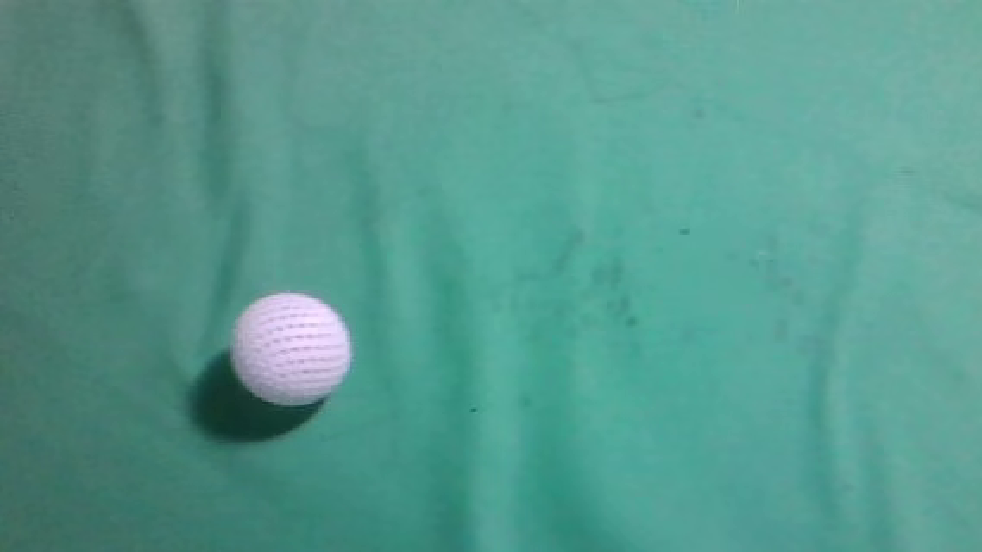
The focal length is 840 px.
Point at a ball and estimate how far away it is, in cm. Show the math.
Pixel: (294, 349)
Endpoints: (232, 350), (351, 350)
Apparent size = 351 − 232 = 119 px
Real size ≈ 4.0 cm
Distance from the camera = focal length × real size / apparent size = 840 × 4.0 / 119 = 28.2 cm
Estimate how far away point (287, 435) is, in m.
0.317
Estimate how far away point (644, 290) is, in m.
0.335
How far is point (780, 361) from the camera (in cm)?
32.6
